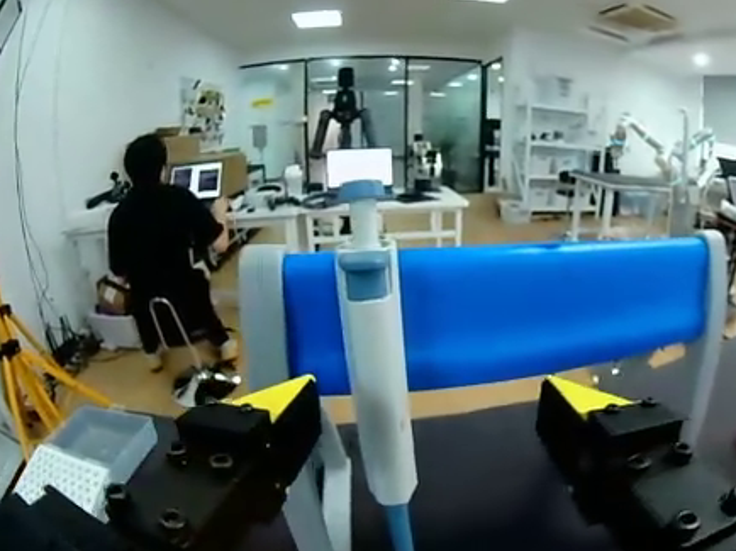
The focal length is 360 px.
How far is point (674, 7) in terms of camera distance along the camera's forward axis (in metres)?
1.707

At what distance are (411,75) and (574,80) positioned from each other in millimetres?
2558

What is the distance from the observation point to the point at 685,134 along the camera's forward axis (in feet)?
5.989

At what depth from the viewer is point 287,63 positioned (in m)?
4.951

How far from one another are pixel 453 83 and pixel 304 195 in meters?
4.603

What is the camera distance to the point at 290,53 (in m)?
4.874

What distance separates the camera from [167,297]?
4.190 ft

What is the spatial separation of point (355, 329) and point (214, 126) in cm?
500.1

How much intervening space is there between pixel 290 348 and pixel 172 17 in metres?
4.224

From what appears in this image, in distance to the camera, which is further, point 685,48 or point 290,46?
point 290,46

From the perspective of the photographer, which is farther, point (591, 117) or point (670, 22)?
point (591, 117)

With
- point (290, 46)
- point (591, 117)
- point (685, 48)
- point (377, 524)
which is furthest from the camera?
point (290, 46)

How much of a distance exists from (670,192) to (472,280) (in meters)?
2.842

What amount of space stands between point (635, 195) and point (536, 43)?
8.517 ft

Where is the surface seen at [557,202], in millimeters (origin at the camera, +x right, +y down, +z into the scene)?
(2367, -907, 4031)

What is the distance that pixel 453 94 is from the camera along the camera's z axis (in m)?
5.177

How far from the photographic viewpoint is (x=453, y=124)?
536.9 centimetres

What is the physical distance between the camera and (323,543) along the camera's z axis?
18.5cm

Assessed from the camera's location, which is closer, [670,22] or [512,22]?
[670,22]

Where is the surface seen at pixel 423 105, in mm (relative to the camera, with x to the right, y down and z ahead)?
(820, -2707, 5263)

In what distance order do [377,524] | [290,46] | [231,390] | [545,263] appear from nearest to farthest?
[545,263], [377,524], [231,390], [290,46]

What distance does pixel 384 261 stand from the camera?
0.427ft

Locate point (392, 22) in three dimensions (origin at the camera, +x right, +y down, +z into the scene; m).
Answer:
(0.203, -3.383, 3.987)
